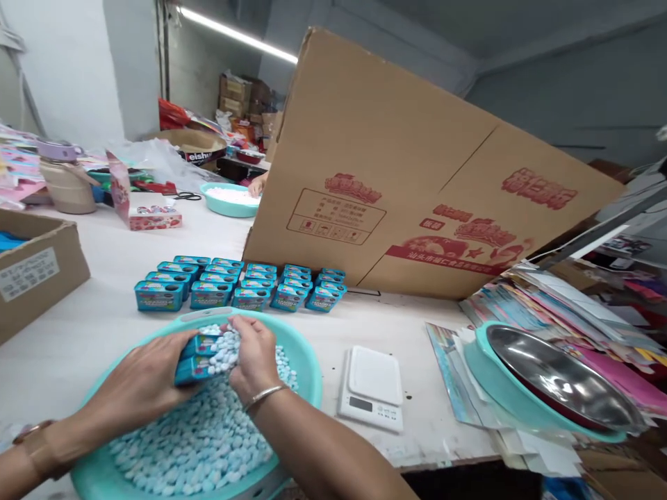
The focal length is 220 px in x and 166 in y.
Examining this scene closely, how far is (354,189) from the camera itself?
53.1cm

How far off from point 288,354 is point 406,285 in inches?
21.70

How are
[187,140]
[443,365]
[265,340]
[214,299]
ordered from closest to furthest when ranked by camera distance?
1. [265,340]
2. [214,299]
3. [443,365]
4. [187,140]

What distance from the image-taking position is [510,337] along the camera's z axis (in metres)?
0.675

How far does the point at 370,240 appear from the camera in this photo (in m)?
0.659

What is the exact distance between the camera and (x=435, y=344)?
0.715 metres

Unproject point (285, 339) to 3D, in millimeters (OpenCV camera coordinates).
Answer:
(-102, 251, 456)

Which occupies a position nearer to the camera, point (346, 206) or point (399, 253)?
point (346, 206)

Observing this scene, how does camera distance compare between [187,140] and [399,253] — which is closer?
[399,253]

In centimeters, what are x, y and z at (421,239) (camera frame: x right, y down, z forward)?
(27.3, -4.4, 68.5)

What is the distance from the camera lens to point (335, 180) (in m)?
0.509

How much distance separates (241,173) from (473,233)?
3.416 metres

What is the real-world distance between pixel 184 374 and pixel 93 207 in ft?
2.855

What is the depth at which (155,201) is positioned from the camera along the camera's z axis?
788 millimetres

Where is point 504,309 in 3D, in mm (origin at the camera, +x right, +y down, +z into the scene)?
(637, 296, 828)

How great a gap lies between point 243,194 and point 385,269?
879 mm

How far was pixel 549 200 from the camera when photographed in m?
0.632

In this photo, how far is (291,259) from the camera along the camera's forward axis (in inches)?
26.94

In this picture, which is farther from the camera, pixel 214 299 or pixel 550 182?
pixel 550 182

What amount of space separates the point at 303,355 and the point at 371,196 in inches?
19.49

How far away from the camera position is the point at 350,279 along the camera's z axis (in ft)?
2.582

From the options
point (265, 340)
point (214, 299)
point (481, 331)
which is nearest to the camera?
point (265, 340)

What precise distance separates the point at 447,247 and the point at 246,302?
64.8cm
